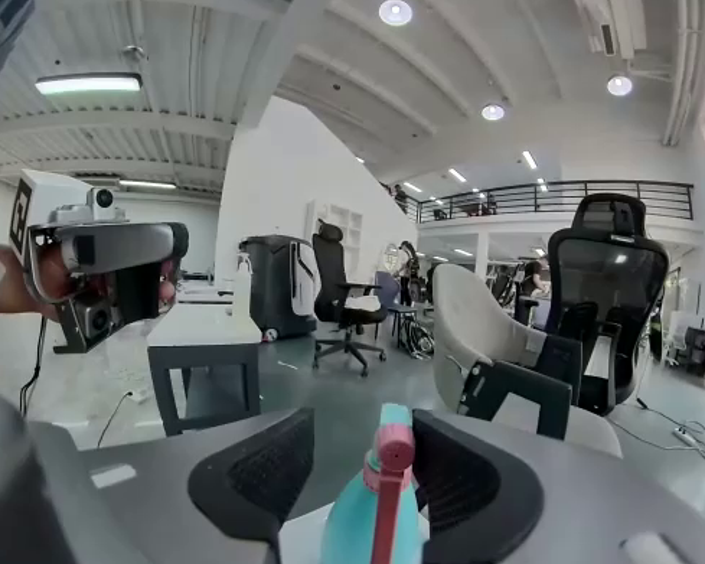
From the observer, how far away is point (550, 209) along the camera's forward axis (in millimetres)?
4291

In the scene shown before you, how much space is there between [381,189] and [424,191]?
399.8cm

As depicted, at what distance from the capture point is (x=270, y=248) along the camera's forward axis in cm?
213.0

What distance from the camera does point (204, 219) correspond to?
15.554ft

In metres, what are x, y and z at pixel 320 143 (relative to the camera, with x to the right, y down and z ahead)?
(-0.580, -2.482, 3.582)

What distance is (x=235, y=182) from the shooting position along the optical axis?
2.340 meters

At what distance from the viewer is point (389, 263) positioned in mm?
4648

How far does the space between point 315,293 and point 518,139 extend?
6.553 meters

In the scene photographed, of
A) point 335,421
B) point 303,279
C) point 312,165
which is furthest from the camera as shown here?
point 312,165

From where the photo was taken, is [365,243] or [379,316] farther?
[365,243]

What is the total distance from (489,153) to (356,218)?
4522 mm

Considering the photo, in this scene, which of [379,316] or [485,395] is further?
[379,316]

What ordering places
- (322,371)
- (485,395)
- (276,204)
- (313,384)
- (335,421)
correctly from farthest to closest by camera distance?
1. (276,204)
2. (322,371)
3. (313,384)
4. (335,421)
5. (485,395)

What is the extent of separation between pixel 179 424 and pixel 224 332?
0.427 metres

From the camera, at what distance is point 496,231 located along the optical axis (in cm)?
495.0

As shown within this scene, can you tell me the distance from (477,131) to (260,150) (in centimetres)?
610.8

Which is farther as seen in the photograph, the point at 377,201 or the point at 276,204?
the point at 377,201

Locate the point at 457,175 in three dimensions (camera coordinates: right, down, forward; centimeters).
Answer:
(367.3, -384.1, 689.9)

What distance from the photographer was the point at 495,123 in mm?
4777

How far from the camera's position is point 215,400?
2.754 feet

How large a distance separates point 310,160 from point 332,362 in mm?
3249

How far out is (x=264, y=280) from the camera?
2.108 m

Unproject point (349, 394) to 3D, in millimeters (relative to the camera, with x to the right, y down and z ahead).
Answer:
(-23, 718, 1289)
